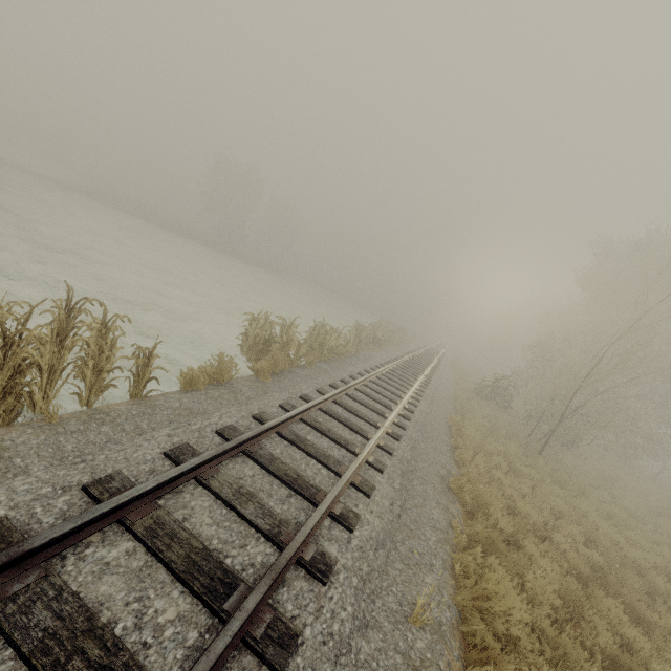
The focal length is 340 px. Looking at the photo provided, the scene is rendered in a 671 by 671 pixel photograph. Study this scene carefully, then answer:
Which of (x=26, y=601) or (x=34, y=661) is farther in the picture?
(x=26, y=601)

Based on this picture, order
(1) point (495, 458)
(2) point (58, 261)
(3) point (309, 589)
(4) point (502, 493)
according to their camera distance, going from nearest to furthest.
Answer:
(3) point (309, 589) → (4) point (502, 493) → (1) point (495, 458) → (2) point (58, 261)

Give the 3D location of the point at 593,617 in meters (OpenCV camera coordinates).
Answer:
(4.33, 4.72, 5.62)

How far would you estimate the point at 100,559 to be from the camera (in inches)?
112

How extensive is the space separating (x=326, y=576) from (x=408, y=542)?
197 centimetres

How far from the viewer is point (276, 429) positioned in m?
5.99

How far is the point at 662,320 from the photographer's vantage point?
12570 millimetres

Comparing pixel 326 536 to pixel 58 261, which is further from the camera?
pixel 58 261

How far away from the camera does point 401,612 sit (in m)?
3.86

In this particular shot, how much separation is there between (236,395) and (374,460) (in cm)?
312

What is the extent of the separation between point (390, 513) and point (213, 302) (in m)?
14.6

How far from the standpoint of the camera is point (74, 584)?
8.51 feet

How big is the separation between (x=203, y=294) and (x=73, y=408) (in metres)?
13.2

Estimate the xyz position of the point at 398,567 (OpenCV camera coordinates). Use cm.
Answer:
(85, 312, 451)

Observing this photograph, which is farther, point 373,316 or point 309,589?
point 373,316

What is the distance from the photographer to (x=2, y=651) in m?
2.10

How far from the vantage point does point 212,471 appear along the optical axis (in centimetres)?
431

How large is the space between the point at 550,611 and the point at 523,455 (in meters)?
9.79

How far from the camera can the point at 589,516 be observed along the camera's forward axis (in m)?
10.2

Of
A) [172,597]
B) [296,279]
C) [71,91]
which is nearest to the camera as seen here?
[172,597]
